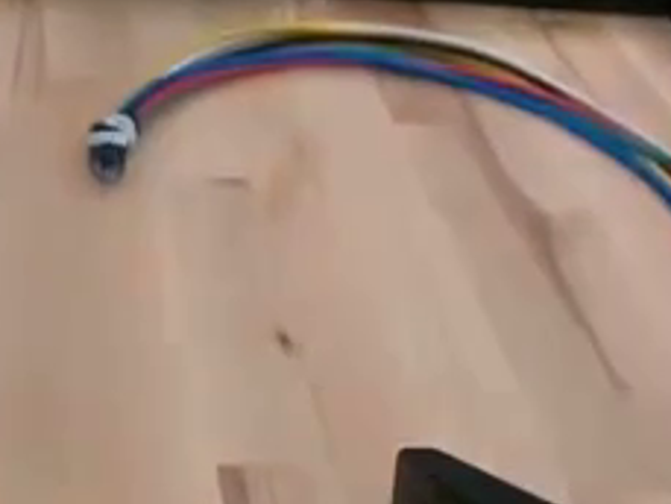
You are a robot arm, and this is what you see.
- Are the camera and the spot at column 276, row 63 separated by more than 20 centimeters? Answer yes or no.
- Yes.
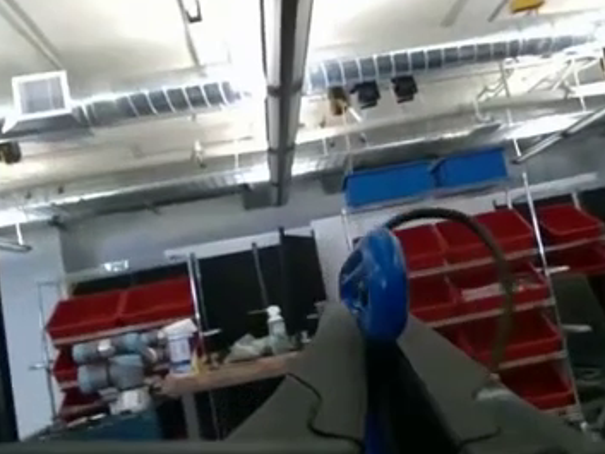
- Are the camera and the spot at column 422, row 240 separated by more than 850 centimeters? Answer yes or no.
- No.
